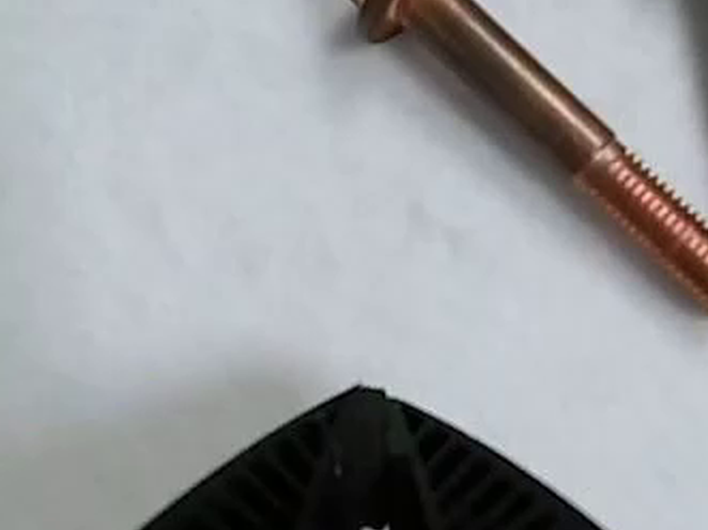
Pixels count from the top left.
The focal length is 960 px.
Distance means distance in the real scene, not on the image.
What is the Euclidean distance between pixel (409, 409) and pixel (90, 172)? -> 63 millimetres
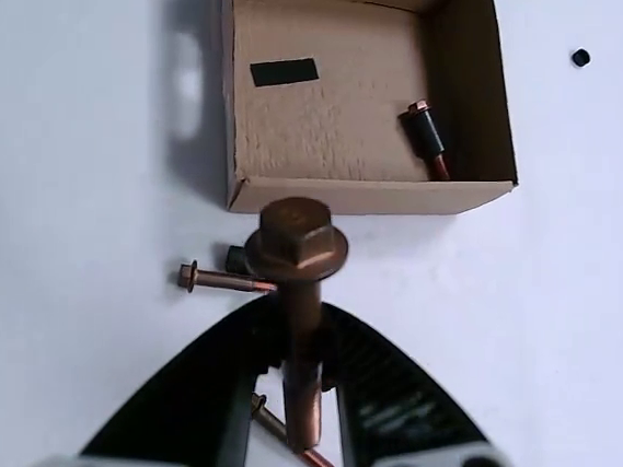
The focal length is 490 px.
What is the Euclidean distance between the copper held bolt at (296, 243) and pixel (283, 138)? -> 263 millimetres
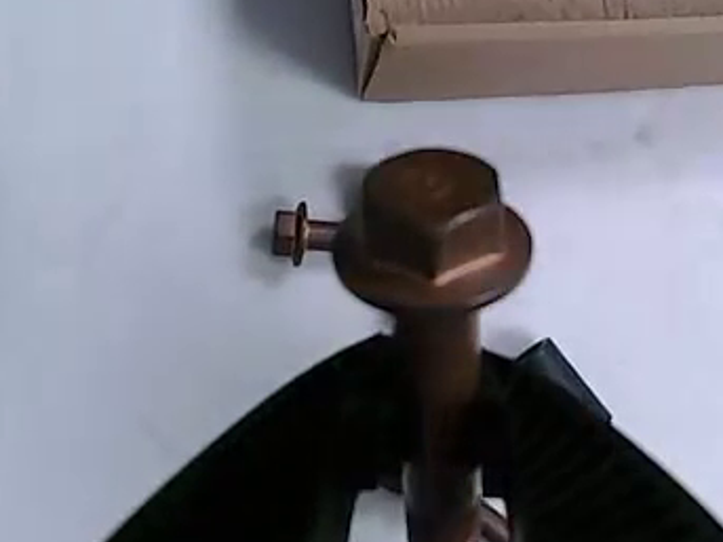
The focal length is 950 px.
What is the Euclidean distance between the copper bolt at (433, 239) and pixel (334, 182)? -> 210 millimetres
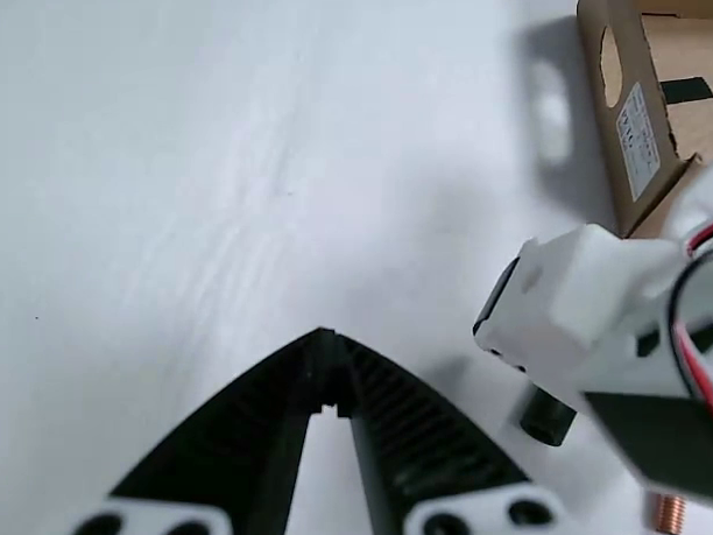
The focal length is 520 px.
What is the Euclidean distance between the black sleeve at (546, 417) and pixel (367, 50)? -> 244 millimetres
